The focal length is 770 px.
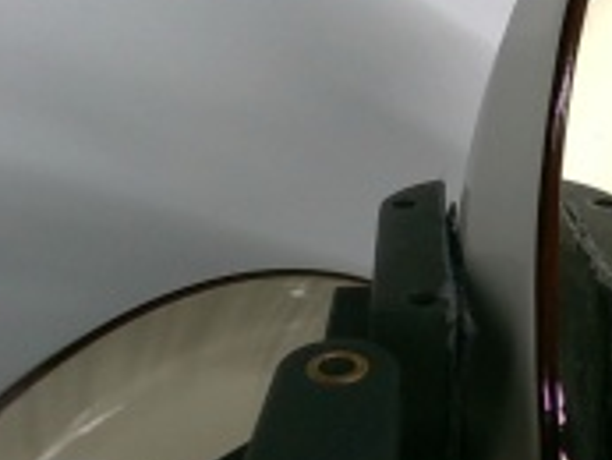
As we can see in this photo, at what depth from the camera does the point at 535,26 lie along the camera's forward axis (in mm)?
90

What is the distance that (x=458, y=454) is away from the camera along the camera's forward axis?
8.2 cm

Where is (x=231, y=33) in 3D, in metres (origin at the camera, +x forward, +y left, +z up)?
(0.222, 0.020, 0.056)

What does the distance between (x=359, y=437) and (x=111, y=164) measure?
140mm

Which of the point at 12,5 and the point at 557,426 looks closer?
the point at 557,426

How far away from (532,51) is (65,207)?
0.403 feet

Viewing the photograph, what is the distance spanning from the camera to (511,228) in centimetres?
8.2

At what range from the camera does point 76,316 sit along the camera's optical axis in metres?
0.177

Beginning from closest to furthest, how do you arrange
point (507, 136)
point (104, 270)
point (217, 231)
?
point (507, 136) < point (104, 270) < point (217, 231)

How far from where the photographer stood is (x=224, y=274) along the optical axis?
0.665 ft

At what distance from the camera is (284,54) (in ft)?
0.766

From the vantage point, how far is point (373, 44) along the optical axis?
261 millimetres

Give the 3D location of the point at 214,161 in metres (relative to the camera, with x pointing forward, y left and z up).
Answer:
(0.209, 0.023, 0.018)

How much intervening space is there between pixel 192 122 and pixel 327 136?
0.152 feet

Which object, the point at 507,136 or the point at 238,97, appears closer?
the point at 507,136

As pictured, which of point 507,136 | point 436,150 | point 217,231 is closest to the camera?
point 507,136

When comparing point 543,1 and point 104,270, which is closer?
point 543,1

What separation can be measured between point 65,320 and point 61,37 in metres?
0.066

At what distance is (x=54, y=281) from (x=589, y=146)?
4.96 inches

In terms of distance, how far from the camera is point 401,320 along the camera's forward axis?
0.265 ft

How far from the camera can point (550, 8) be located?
0.087 m

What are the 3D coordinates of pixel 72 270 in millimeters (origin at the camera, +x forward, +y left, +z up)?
(179, 50, -9)

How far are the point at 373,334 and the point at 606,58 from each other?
120mm
